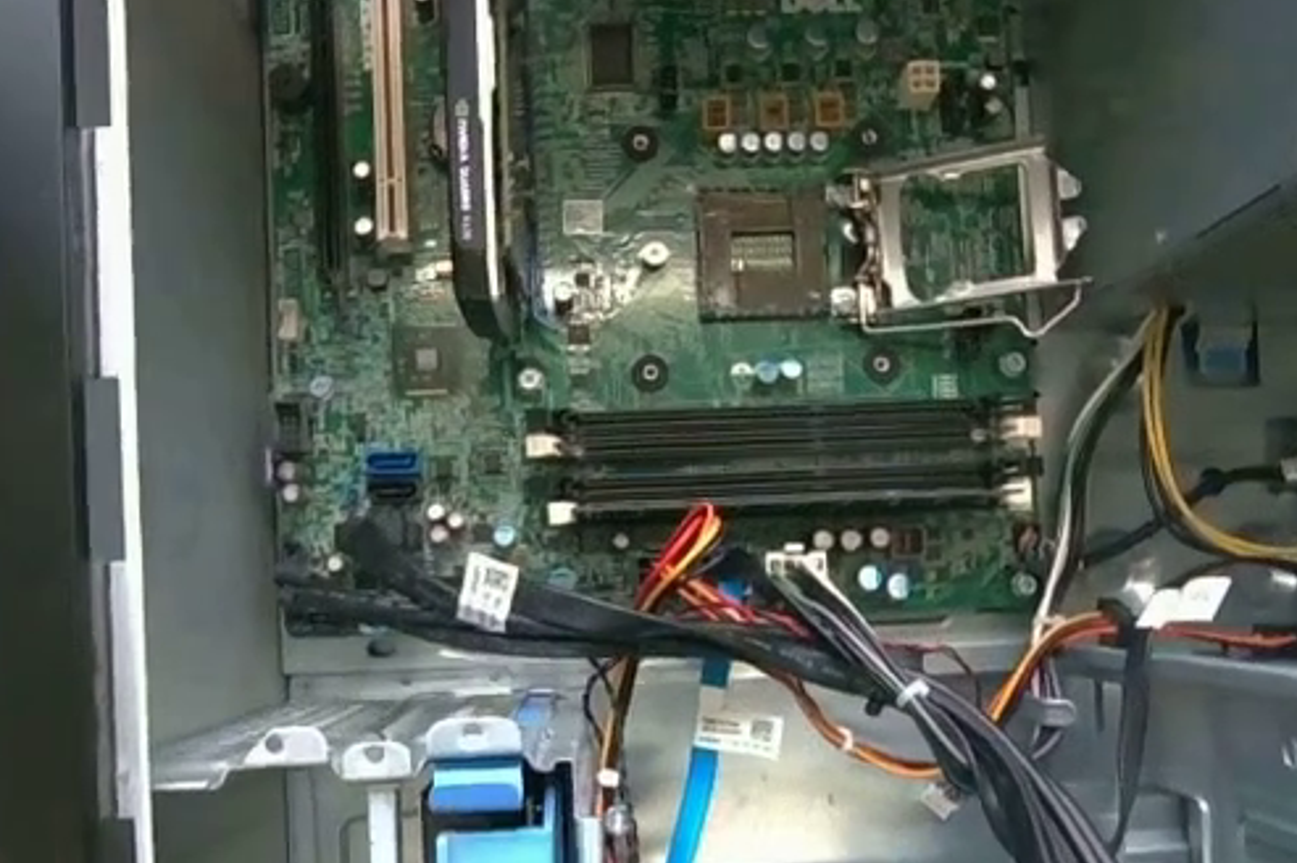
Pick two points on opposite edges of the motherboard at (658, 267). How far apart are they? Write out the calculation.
Actual size ~ 24.4 cm
Opposite edges: (274, 267), (1053, 267)
Apparent size = 1053 - 274 = 779 px
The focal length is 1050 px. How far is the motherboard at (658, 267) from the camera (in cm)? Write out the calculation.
Depth = focal length * actual size / apparent size = 1050 * 24.4 / 779 = 32.9 cm
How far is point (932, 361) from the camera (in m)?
0.341
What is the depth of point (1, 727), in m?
0.173
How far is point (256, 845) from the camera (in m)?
0.309
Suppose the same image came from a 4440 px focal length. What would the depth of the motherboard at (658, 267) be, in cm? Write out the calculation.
Depth = focal length * actual size / apparent size = 4440 * 24.4 / 779 = 139.1 cm
